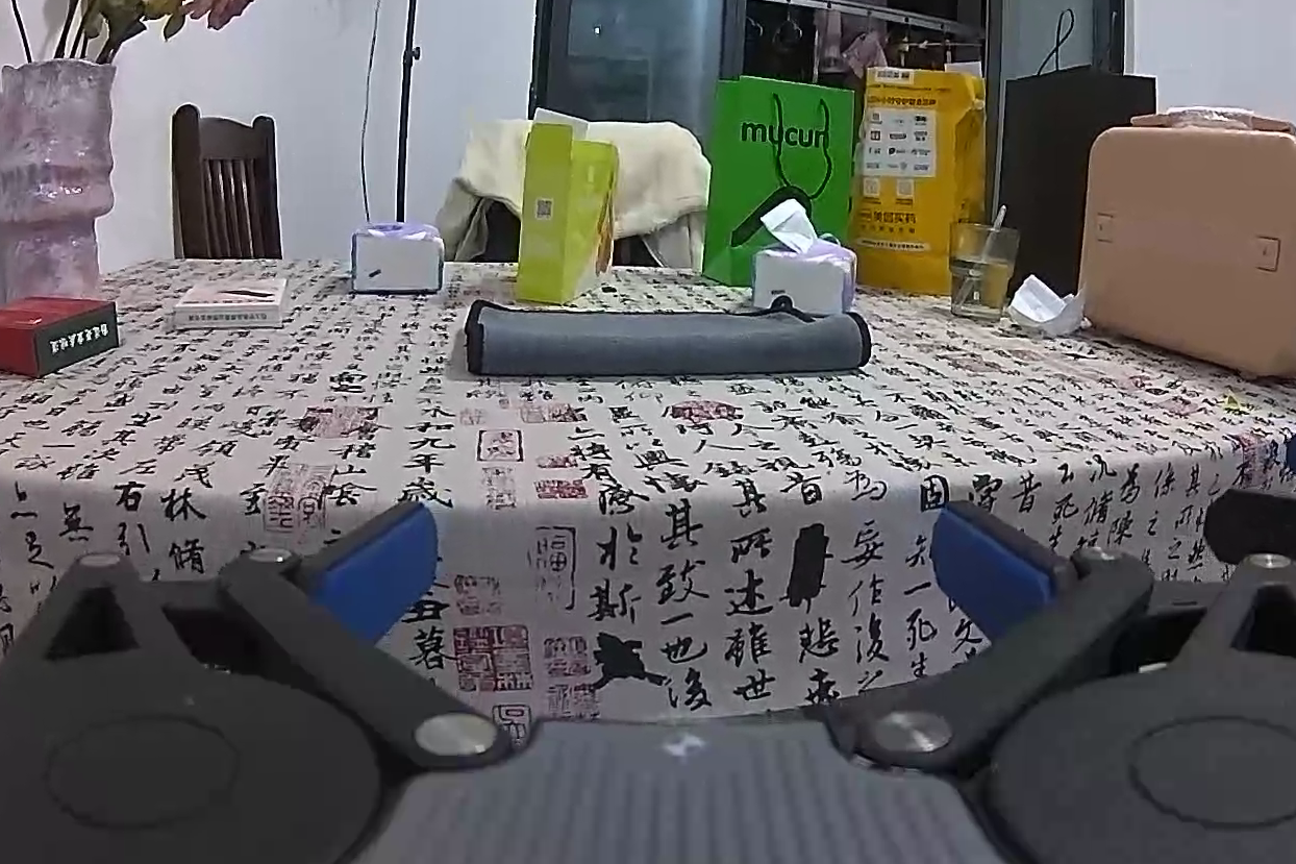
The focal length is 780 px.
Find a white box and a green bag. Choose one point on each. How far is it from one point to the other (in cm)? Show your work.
White box: pixel (392, 258), depth ≈ 78.6 cm
Green bag: pixel (780, 141), depth ≈ 99.0 cm
Offset across the image ≈ 46.5 cm
Depth offset = 99.0 − 78.6 = 20.4 cm
Distance = √(offset across the image² + depth offset²) = √(46.5² + 20.4²) = 50.8 cm
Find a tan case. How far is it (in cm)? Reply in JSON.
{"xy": [1220, 240], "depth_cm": 62.8}
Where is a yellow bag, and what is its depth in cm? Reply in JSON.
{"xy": [925, 118], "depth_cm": 100.5}
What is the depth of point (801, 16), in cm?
317.8
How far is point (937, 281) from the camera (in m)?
1.03
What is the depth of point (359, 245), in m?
0.77
